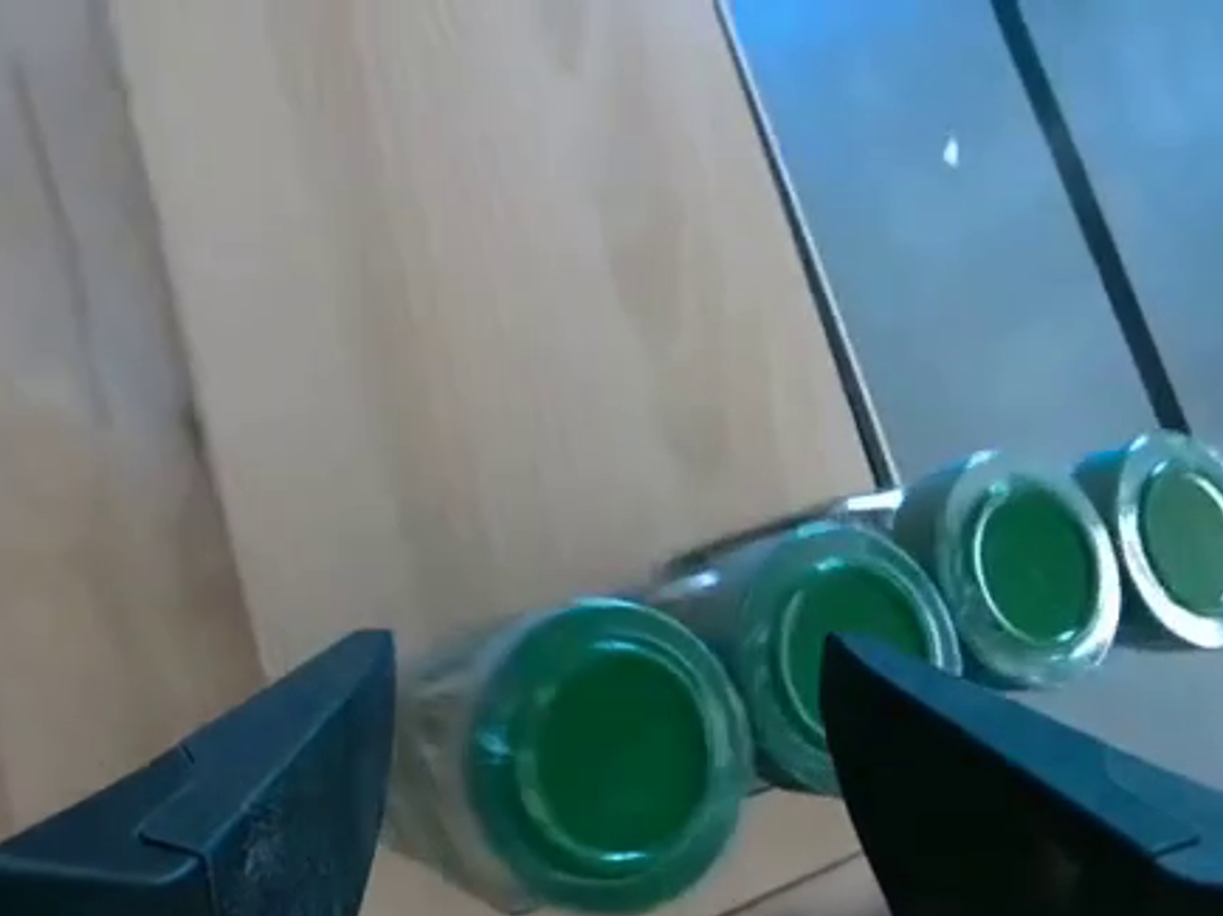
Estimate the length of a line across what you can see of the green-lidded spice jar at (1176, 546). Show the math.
Real span ~ 4.3 cm
Opposite edges: (1145, 434), (1204, 646)
Span in pixels = sqrt((1204 - 1145)**2 + (646 - 434)**2) = 220 px
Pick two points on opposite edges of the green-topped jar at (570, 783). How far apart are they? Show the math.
Real span ~ 4.3 cm
Opposite edges: (567, 907), (576, 600)
Span in pixels = sqrt((576 - 567)**2 + (907 - 600)**2) = 307 px
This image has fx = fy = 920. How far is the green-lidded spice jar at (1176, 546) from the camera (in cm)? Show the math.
Distance = focal length * real span / span in pixels = 920 * 4.3 / 220 = 18.0 cm
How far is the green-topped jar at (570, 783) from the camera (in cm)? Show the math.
Distance = focal length * real span / span in pixels = 920 * 4.3 / 307 = 12.9 cm
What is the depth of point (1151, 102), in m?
1.83
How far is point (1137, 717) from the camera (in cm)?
148.5
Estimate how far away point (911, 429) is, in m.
1.43
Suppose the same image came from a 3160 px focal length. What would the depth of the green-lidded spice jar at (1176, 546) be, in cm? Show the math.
Distance = focal length * real span / span in pixels = 3160 * 4.3 / 220 = 61.8 cm
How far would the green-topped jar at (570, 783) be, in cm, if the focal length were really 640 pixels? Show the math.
Distance = focal length * real span / span in pixels = 640 * 4.3 / 307 = 9.0 cm
